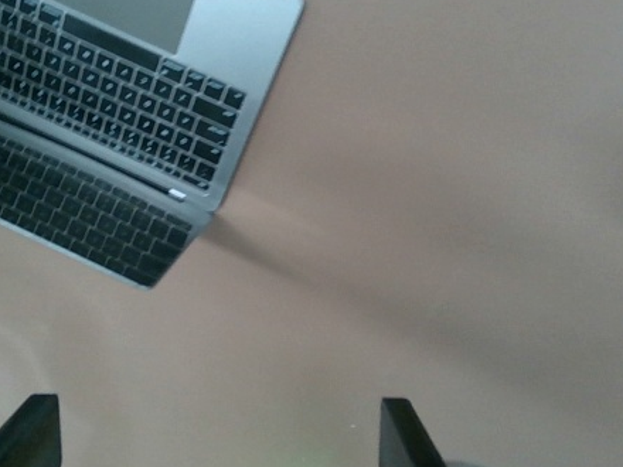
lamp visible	No
